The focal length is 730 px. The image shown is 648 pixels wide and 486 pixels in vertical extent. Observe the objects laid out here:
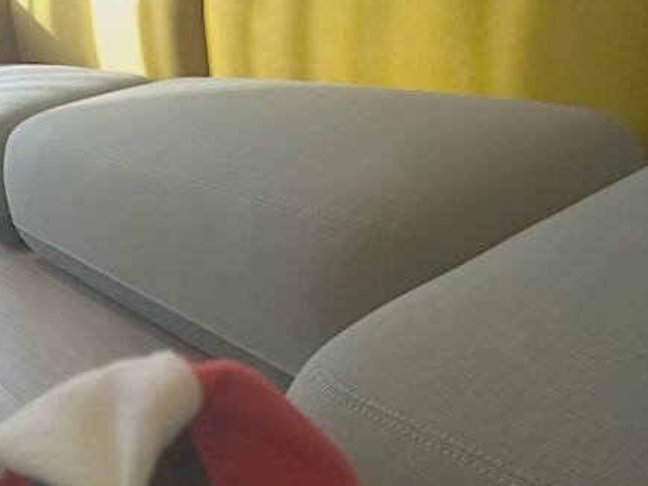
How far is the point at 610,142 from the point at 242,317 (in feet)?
1.812

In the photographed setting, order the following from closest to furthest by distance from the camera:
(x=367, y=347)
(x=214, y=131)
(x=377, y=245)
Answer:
(x=367, y=347)
(x=377, y=245)
(x=214, y=131)

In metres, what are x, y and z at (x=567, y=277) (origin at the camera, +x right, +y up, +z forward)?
(0.184, -0.030, 0.627)

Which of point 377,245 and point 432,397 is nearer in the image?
point 432,397

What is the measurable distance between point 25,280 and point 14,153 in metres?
0.301

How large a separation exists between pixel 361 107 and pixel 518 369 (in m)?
0.764

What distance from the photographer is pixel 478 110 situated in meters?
1.164

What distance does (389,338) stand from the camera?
1.932 ft

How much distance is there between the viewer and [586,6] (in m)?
1.195

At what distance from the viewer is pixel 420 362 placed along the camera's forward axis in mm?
554

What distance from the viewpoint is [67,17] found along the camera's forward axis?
236.5 cm

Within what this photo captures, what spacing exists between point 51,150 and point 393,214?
0.844m

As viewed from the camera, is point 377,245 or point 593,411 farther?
point 377,245

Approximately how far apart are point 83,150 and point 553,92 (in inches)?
31.19

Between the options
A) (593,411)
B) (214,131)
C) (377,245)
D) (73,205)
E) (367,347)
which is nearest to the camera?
(593,411)

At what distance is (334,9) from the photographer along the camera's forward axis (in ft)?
5.084

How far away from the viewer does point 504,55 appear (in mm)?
1302

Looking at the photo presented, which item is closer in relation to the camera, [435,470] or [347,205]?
[435,470]

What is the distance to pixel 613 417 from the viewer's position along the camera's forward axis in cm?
47.9

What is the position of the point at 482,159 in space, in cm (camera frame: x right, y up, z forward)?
(18.6, 10.0, 97.8)

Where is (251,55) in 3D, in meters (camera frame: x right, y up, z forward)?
(-0.178, 0.442, 1.770)

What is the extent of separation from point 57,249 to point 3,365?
0.344 m

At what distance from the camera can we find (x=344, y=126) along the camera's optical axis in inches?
43.87
